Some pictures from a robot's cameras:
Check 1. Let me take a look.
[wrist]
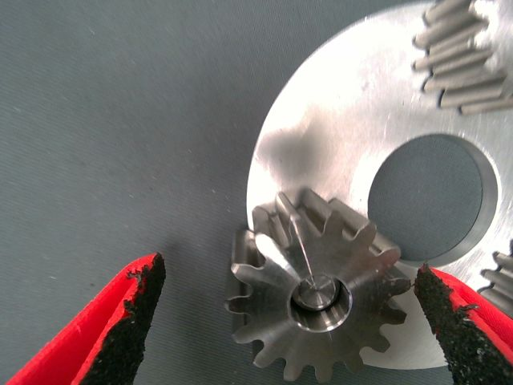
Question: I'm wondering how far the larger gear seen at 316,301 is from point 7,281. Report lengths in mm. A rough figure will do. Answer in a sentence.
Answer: Point 7,281 and the larger gear seen at 316,301 sit about 111 mm from each other.

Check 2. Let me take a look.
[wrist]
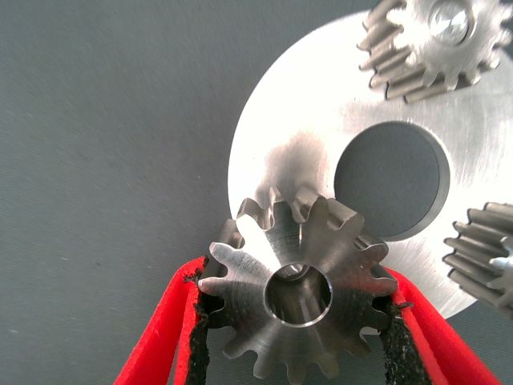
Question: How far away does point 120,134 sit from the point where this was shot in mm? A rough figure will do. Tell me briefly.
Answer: Point 120,134 sits 129 mm from the camera.

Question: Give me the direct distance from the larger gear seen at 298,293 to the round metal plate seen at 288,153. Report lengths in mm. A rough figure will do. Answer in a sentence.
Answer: The 3D distance between the larger gear seen at 298,293 and the round metal plate seen at 288,153 comes to 63 mm.

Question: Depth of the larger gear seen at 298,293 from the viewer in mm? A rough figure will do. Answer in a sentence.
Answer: The camera is separated from the larger gear seen at 298,293 by 81 mm.

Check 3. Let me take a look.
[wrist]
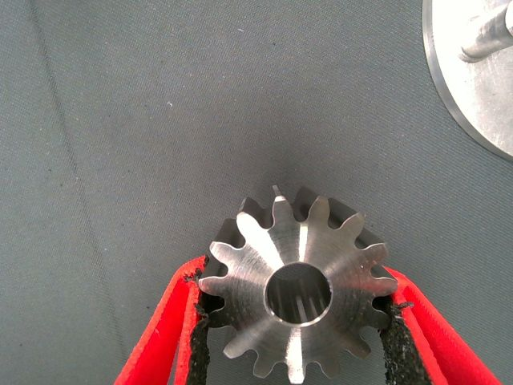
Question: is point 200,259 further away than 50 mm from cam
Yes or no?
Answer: yes

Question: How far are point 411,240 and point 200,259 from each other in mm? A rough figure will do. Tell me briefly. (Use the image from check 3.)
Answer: From point 411,240 to point 200,259 it is 108 mm.

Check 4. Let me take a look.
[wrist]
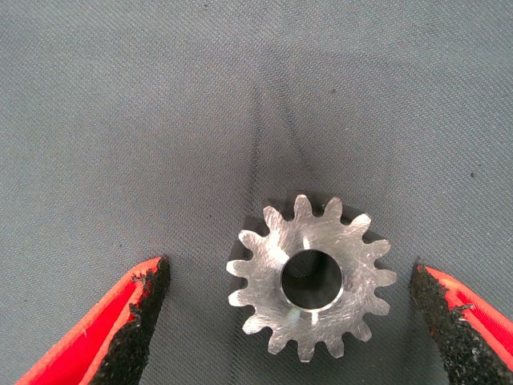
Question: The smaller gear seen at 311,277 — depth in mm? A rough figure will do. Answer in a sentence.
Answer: Looking through the camera, the smaller gear seen at 311,277 is about 100 mm away.

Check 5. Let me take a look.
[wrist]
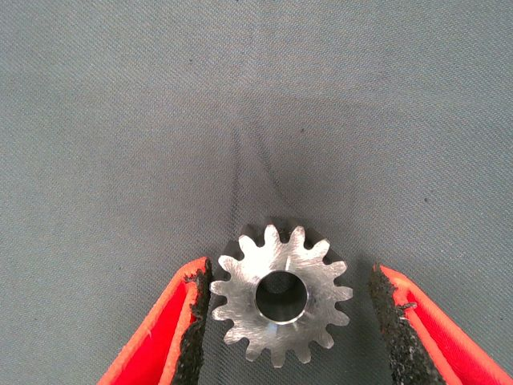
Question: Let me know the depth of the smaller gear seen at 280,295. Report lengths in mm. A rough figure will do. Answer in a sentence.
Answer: The smaller gear seen at 280,295 sits 113 mm from the camera.

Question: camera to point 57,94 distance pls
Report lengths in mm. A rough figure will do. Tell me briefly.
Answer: Along the camera's viewing axis, point 57,94 is 113 mm out.

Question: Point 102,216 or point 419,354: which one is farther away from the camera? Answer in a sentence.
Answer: Between point 102,216 and point 419,354, the greater distance from the camera belongs to point 102,216.

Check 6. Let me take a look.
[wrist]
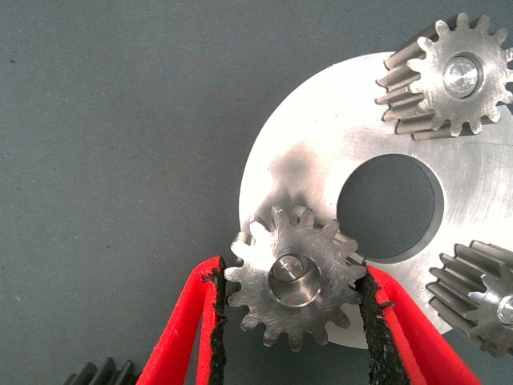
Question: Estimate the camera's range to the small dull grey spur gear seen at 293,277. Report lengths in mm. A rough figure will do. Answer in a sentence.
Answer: Looking through the camera, the small dull grey spur gear seen at 293,277 is about 94 mm away.

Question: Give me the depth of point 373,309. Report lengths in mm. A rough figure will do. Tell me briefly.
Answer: Along the camera's viewing axis, point 373,309 is 81 mm out.

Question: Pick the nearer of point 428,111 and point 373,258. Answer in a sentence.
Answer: Between point 428,111 and point 373,258, the lens is nearest to point 428,111.

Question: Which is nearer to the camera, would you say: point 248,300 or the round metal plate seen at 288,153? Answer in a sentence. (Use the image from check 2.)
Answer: In the depth comparison of point 248,300 and the round metal plate seen at 288,153, the closer one is point 248,300.

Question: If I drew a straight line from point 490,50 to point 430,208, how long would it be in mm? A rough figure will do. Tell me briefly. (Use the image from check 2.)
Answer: The 3D distance between point 490,50 and point 430,208 comes to 67 mm.

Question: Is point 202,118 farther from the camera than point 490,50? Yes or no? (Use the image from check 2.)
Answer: yes

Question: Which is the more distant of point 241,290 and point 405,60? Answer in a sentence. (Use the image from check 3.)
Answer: Of the two, point 241,290 and point 405,60, the farther is point 405,60.

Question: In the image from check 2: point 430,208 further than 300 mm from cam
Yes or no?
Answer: no

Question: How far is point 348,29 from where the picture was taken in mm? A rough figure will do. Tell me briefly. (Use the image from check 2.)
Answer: In camera coordinates, point 348,29 has a depth of 122 mm.

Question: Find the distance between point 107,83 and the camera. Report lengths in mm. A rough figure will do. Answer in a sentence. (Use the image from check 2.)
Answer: The distance from the camera to point 107,83 comes out to 126 mm.

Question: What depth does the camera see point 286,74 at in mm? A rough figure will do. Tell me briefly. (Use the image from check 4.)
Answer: The scene depth at point 286,74 is 98 mm.

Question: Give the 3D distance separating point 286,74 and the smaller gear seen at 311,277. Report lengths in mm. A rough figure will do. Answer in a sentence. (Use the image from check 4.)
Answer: Measured point to point, point 286,74 and the smaller gear seen at 311,277 are 65 mm apart.

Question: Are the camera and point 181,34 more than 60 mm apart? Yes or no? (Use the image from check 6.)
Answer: yes

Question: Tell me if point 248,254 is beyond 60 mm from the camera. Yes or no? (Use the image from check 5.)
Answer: yes

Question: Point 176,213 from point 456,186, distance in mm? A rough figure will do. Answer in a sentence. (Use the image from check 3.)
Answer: Taking depth into account, point 176,213 and point 456,186 are 131 mm apart.

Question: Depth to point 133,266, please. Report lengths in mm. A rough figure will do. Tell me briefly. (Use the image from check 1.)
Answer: The z-distance from the camera to point 133,266 is 88 mm.

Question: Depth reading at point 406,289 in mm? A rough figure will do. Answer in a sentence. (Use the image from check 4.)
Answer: Seen from the camera, point 406,289 lies at a depth of 103 mm.

